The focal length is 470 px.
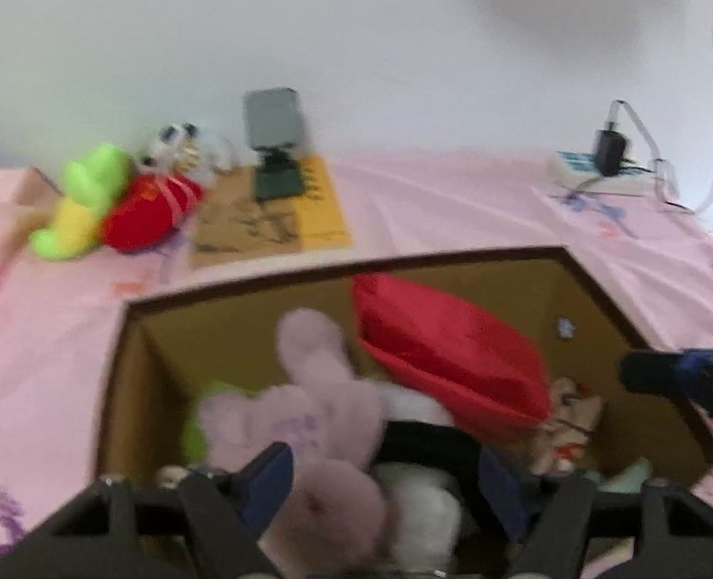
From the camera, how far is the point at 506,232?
20.93 inches

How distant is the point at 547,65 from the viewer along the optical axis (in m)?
0.629

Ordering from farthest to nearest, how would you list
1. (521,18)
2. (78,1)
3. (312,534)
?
(521,18)
(78,1)
(312,534)

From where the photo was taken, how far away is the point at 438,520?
19.4cm

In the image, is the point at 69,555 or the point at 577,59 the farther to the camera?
the point at 577,59

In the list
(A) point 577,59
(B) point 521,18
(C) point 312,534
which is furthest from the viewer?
(A) point 577,59

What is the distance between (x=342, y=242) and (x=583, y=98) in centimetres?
50.8

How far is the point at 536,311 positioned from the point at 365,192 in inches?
12.41

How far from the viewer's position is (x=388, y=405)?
258mm

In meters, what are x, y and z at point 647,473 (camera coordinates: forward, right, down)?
(0.225, 0.177, 0.109)

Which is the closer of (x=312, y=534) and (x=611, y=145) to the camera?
(x=312, y=534)

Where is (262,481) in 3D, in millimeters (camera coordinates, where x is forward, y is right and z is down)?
(111, -25, 49)

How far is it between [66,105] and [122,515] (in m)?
0.672

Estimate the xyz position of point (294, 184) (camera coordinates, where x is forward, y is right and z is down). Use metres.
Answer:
(0.593, -0.082, -0.138)

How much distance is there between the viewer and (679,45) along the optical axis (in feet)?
1.987

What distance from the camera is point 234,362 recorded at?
1.059 feet

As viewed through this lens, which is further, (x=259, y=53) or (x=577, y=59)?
(x=577, y=59)

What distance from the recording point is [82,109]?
1.792 feet

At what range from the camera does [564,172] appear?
63.9 cm

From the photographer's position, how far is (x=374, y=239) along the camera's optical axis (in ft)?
1.685

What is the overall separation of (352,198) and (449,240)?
0.469 feet

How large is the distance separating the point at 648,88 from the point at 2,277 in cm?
104.3

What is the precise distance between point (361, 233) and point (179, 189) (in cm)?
23.9
